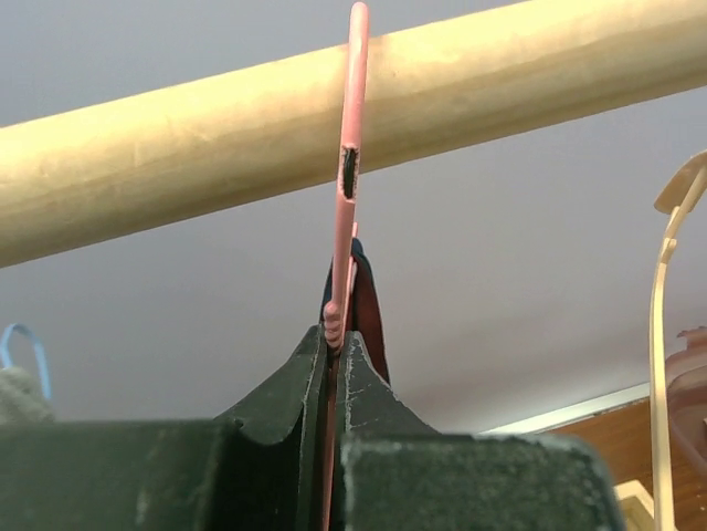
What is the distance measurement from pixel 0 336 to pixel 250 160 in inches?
18.88

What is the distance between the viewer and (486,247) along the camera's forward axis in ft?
1.557

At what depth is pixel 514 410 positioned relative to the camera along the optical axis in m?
0.637

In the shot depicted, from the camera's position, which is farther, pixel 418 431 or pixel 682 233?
pixel 682 233

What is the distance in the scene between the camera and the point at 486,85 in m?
0.088

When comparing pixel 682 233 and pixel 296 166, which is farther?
pixel 682 233

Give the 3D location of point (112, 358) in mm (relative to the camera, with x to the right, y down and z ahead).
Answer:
(-270, 97, 463)

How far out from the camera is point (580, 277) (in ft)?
1.711

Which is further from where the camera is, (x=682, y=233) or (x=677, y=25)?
(x=682, y=233)

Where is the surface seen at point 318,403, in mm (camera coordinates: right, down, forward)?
(-8, 27, 86)

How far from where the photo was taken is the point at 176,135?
0.278 feet

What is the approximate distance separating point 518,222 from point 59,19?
432 millimetres

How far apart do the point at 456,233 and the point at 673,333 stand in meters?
0.368

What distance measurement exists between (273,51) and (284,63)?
10.83 inches

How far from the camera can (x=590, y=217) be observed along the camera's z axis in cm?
47.5

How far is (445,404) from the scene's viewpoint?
605 mm

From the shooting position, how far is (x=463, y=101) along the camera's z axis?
89 millimetres
